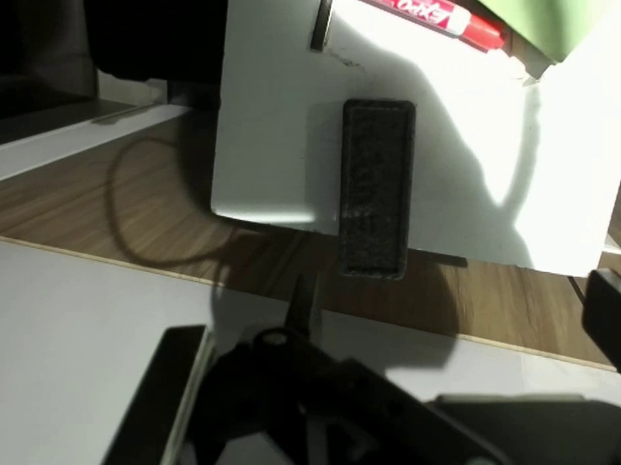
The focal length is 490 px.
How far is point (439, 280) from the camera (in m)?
0.691
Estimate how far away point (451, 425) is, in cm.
7.8
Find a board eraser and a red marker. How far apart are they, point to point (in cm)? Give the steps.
Board eraser: at (378, 120), depth ~ 34.8 cm
Red marker: at (472, 30), depth ~ 33.4 cm
Gap in the image plane ~ 8.7 cm
Depth gap = 34.8 - 33.4 = 1.4 cm
Straight-line distance = sqrt(gap in the image plane**2 + depth gap**2) = sqrt(8.7**2 + 1.4**2) = 8.8 cm
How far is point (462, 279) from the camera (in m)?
0.705
